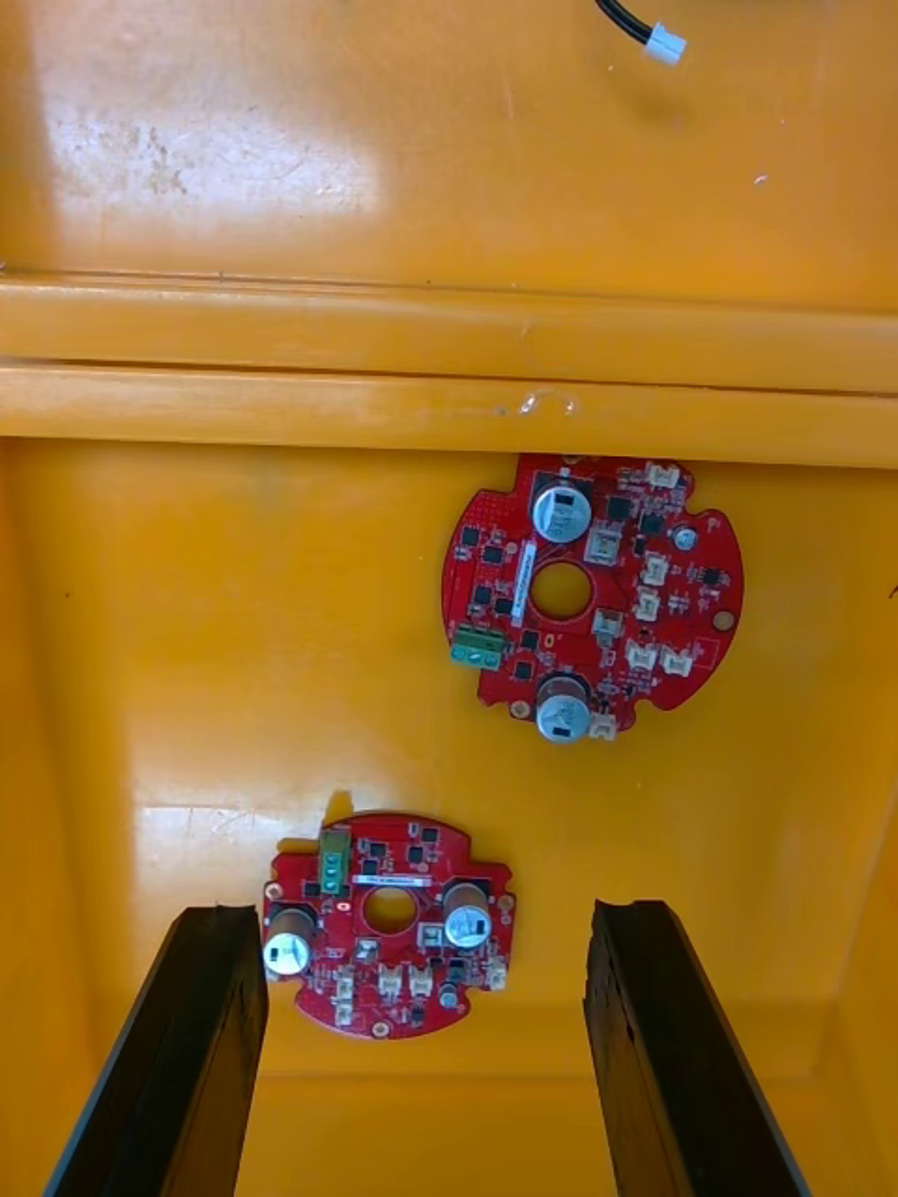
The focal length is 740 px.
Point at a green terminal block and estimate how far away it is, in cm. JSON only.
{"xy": [468, 646], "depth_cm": 22.5}
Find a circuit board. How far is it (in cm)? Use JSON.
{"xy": [326, 924], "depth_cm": 26.5}
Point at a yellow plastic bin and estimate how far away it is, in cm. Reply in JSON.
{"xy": [225, 526], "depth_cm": 22.7}
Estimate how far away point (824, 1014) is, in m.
0.297
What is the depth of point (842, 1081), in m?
0.293
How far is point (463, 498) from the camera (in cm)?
22.6
